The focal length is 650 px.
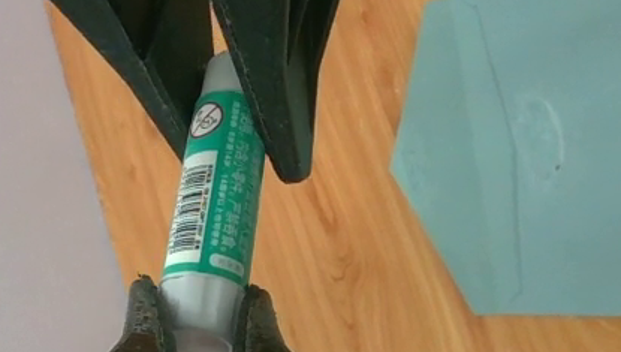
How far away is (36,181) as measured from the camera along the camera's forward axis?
2.455ft

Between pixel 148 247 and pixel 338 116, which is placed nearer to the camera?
pixel 338 116

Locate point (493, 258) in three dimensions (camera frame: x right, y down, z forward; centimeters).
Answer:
(12.2, 5.7, 45.9)

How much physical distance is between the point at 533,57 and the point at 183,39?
1.063ft

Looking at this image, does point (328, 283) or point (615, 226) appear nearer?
point (615, 226)

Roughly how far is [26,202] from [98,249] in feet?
0.342

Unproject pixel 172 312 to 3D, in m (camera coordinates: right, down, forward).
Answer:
(-0.027, 0.026, 0.121)

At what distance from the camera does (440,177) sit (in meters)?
0.479

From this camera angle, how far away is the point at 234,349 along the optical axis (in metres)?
0.100

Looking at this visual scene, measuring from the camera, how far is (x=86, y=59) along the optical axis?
78.8 centimetres

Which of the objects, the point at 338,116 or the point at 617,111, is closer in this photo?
the point at 617,111

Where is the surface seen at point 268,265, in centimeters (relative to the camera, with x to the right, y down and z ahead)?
(-4.1, 8.4, 60.2)

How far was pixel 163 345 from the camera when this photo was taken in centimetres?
10.1

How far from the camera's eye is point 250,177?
0.144 m

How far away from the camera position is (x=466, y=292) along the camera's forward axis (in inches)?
18.61

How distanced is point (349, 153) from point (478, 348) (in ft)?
0.578

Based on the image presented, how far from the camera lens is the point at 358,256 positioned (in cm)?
53.5

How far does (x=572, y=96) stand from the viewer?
1.371ft

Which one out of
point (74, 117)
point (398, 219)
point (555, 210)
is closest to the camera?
point (555, 210)

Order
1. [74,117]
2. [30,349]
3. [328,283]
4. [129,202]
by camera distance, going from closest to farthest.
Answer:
[328,283] < [30,349] < [129,202] < [74,117]

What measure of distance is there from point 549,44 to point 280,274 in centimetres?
29.5

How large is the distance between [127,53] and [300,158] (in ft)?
0.159

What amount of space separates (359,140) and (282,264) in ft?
0.470
